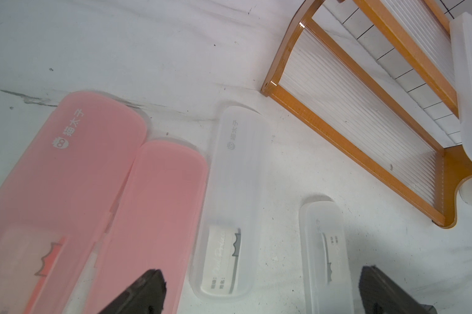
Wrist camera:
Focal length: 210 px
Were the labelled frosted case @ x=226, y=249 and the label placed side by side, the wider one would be the labelled frosted case.
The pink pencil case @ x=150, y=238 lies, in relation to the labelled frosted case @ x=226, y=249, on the left side of it in the image.
